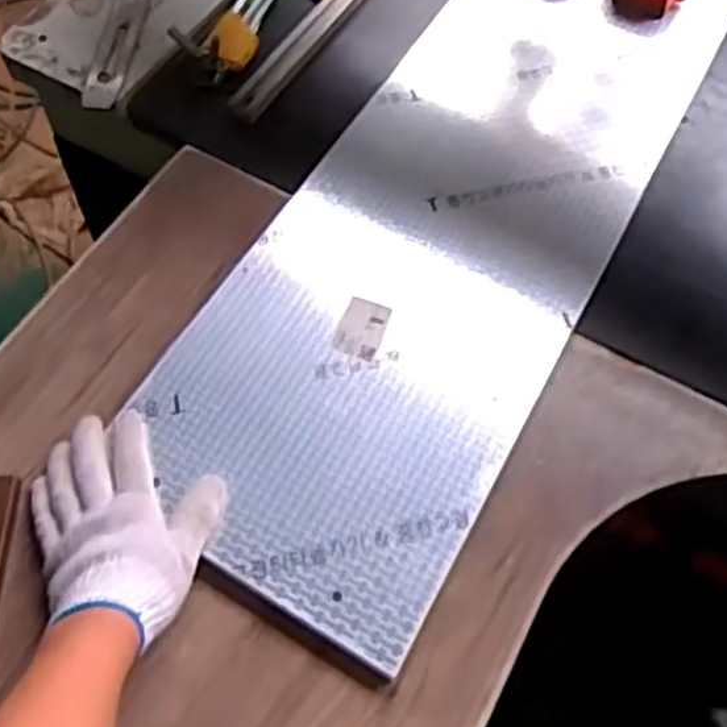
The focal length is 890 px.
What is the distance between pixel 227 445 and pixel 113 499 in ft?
0.31

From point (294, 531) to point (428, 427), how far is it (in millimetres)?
130

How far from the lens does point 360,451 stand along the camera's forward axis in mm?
699

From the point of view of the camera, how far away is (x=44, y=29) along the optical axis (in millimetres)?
918

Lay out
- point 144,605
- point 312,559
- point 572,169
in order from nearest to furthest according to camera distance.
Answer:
1. point 144,605
2. point 312,559
3. point 572,169

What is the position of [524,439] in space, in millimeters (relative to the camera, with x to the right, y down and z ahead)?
(126, 57, 712)

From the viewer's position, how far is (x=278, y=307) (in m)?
0.76

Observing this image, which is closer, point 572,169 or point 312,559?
point 312,559

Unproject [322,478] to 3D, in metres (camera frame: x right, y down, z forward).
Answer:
(-0.032, 0.085, 0.691)

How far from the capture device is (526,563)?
67.7 cm

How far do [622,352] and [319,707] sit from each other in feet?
1.19

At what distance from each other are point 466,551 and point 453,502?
0.119 feet

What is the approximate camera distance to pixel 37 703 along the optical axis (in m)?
0.48

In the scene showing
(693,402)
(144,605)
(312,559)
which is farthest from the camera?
(693,402)

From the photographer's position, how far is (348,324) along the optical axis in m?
0.75

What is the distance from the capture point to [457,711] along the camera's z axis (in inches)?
25.05

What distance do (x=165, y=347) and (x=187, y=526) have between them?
0.571 ft

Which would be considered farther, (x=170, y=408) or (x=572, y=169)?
(x=572, y=169)

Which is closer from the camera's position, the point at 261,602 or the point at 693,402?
the point at 261,602

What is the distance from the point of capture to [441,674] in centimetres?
64.5

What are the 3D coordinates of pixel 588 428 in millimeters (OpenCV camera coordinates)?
(178, 50, 722)

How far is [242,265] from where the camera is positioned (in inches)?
30.49

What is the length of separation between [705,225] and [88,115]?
2.050 feet
